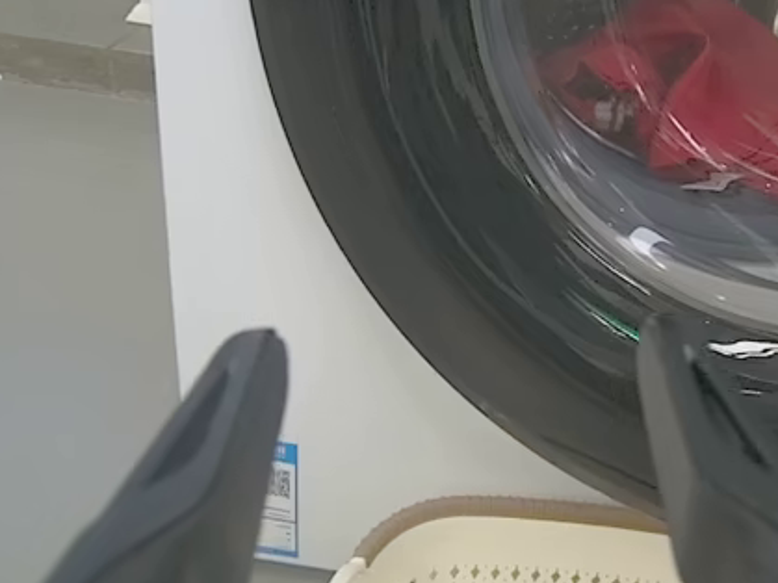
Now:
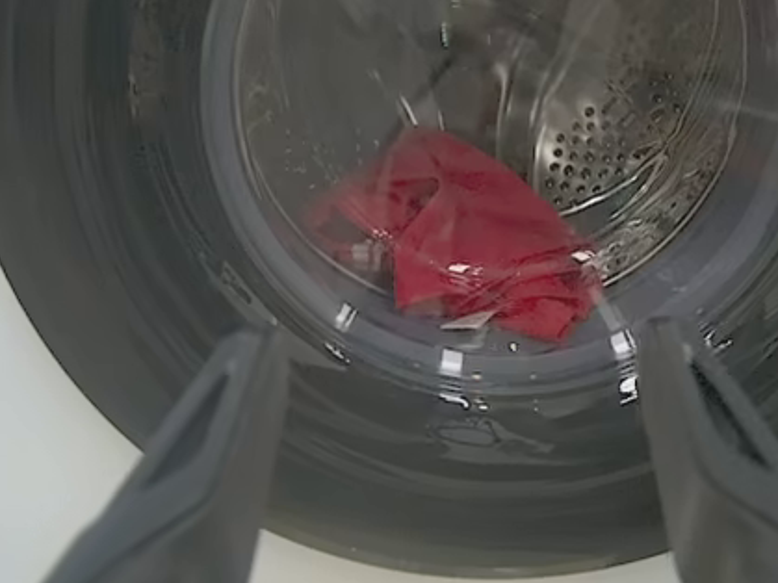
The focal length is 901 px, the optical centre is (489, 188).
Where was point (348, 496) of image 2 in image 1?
[586, 352]
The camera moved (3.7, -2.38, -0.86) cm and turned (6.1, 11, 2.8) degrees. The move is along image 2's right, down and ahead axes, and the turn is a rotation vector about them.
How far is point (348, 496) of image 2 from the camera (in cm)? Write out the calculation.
Match in image 1: (586, 352)
Lens distortion: small
Without the rotation = (586, 352) rotated by (-6.1, -11, -2.8) degrees = (423, 452)
Parallax in x = 423 - 348 = 75 px
Pixels from centre = 423 - 489 = -66 px
Depth = (focal length * move right - pixels from centre * move ahead) / parallax = (901 * 3.7 - (-66) * (-0.86)) / 75 = (3333.7 - 56.76) / 75 = 3276.94 / 75 = 43.7 cm
